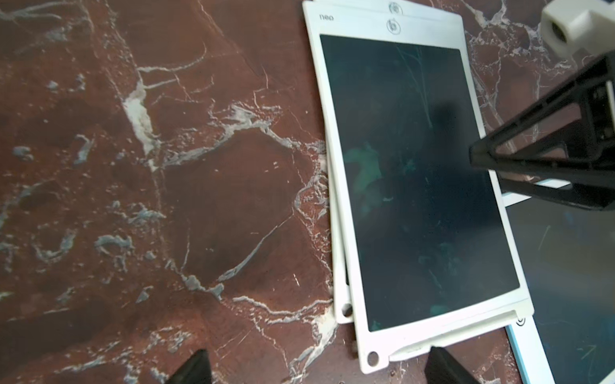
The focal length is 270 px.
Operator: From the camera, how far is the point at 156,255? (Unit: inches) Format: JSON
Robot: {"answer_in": 6.0}
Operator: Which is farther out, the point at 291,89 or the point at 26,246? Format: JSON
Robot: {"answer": "point at 291,89"}
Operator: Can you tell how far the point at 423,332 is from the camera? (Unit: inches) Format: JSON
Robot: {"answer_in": 6.9}
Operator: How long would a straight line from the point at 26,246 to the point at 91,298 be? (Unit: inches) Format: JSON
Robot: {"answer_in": 1.5}
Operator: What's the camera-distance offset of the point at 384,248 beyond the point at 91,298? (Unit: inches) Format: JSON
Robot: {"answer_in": 1.7}
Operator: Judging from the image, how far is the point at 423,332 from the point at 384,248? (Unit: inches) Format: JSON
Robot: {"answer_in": 2.4}
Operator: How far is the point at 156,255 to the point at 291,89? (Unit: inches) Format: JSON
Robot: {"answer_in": 5.3}
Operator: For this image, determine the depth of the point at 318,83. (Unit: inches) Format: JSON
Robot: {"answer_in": 8.0}
